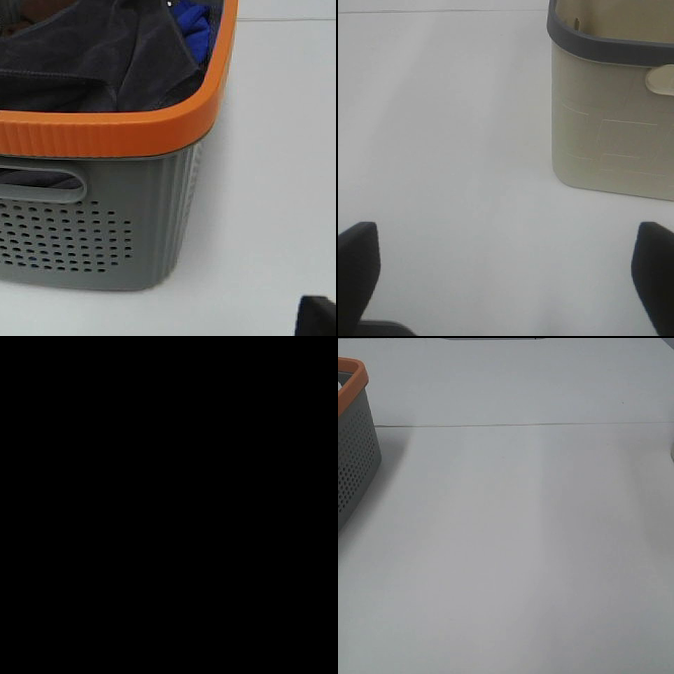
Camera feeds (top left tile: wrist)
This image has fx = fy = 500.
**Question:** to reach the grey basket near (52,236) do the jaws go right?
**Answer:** No.

